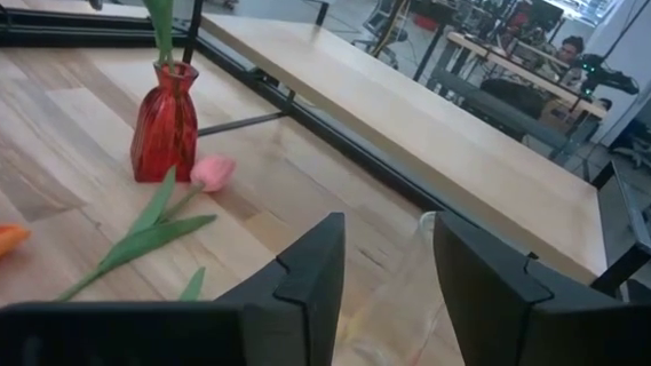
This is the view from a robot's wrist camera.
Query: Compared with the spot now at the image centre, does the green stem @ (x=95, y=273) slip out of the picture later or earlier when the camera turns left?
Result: later
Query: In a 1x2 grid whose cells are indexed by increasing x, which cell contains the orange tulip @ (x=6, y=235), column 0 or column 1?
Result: column 0
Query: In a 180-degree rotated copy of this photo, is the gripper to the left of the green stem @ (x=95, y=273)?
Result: yes
